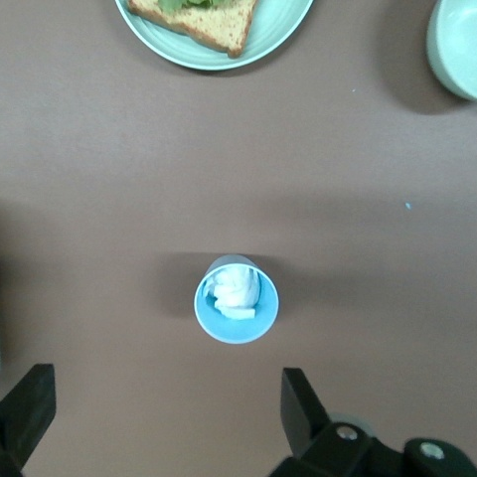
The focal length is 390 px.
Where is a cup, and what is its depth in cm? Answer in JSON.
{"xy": [233, 332], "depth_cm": 37.7}
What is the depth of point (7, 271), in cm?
44.5
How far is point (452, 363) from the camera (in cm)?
44.1
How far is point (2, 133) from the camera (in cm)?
41.2
